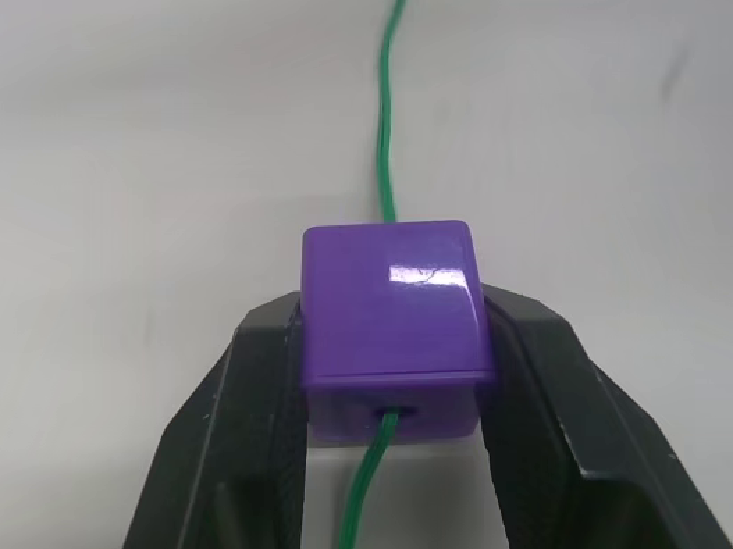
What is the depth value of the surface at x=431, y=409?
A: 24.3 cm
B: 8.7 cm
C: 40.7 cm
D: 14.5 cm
B
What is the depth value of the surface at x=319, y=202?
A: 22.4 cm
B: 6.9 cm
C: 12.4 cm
C
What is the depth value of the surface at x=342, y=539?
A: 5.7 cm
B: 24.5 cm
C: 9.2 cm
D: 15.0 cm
C
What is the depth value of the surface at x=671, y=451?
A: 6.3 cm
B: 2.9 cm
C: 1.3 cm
A
